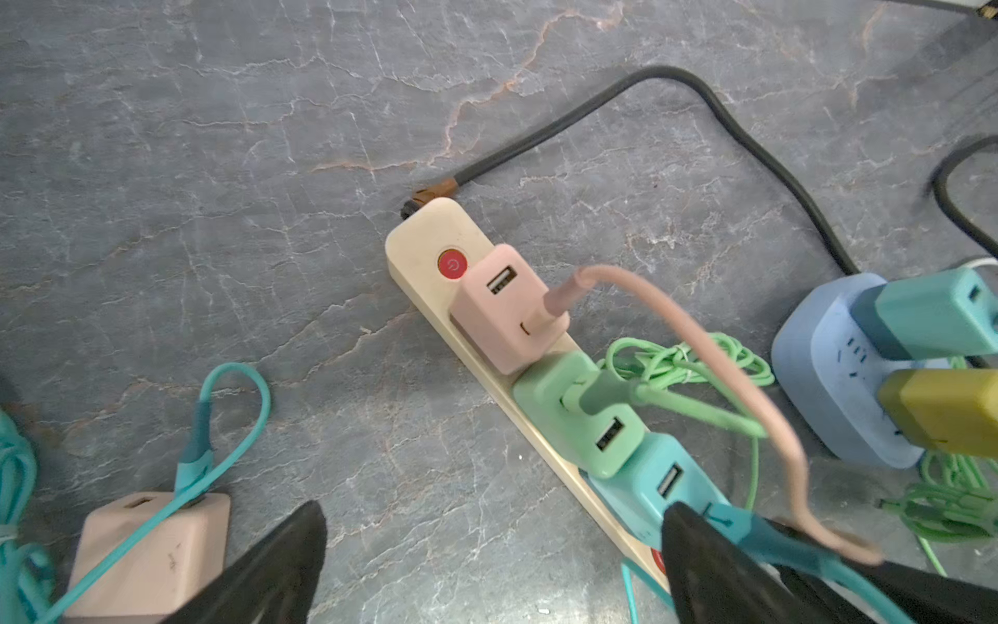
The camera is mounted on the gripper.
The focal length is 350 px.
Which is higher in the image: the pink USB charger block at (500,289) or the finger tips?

The pink USB charger block at (500,289) is higher in the image.

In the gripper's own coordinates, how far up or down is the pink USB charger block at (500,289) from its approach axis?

The up/down offset of the pink USB charger block at (500,289) from the tool axis, in gripper coordinates, is 3.8 cm up.

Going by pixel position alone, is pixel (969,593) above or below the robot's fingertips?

In the photo, pixel (969,593) is below the robot's fingertips.

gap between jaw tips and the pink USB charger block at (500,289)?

Close to 6.8 cm.

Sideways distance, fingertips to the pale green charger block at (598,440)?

Around 3.6 cm to the right.

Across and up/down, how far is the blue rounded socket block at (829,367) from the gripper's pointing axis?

To center the blue rounded socket block at (829,367) on the tool axis, the gripper moves 20.3 cm to the right and 3.3 cm down.

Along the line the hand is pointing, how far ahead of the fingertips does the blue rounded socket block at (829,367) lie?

The blue rounded socket block at (829,367) is 11.3 cm ahead.

